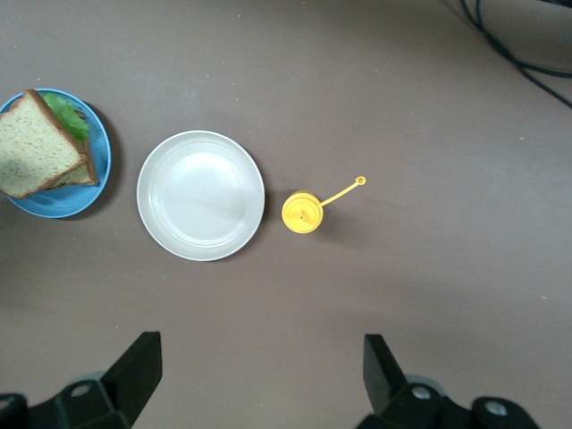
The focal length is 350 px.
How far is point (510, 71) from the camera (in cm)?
50.3
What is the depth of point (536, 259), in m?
0.530
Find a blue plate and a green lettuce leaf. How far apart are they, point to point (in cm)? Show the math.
Blue plate: at (64, 201), depth ≈ 56.0 cm
Green lettuce leaf: at (76, 125), depth ≈ 53.1 cm
Gap in the image plane ≈ 12.2 cm
Depth gap = 56.0 - 53.1 = 2.9 cm
Distance = sqrt(gap in the image plane^2 + depth gap^2) = sqrt(12.2^2 + 2.9^2) = 12.5 cm
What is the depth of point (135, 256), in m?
0.571
